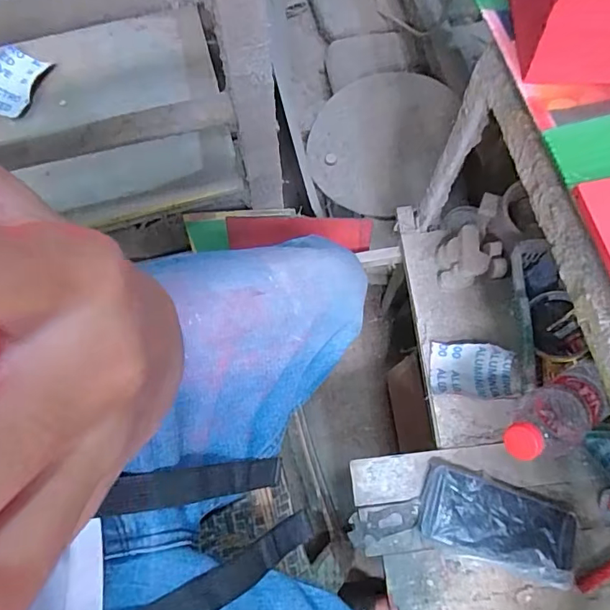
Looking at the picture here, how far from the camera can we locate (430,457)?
0.591 meters

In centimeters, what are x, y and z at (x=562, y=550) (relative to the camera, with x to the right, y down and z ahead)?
(27.8, 26.4, 53.8)

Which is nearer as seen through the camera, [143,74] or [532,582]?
[532,582]

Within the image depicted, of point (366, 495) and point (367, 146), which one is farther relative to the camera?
point (367, 146)

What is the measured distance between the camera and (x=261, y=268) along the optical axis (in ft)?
1.387

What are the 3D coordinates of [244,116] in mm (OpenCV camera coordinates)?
(-64, -198, 513)

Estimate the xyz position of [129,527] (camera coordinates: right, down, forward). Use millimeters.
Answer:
(-117, 148, 331)

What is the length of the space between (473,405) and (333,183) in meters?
0.558

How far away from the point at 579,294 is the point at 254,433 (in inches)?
10.85

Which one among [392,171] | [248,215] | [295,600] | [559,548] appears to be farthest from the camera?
[392,171]

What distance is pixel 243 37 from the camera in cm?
42.2

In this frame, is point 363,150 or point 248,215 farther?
point 363,150

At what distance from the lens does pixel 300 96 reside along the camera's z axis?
1140mm

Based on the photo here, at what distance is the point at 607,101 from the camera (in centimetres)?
37.6

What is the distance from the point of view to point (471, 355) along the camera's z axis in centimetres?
62.5

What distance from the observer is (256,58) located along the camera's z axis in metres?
0.442

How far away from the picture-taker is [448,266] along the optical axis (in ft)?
2.125

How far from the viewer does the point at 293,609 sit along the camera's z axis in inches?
14.48

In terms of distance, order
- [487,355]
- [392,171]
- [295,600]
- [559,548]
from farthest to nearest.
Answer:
[392,171] > [487,355] > [559,548] > [295,600]

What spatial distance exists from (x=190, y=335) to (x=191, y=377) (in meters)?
0.033

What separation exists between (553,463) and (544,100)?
41.9 centimetres

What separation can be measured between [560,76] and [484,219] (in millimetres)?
297

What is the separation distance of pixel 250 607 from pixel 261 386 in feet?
0.522
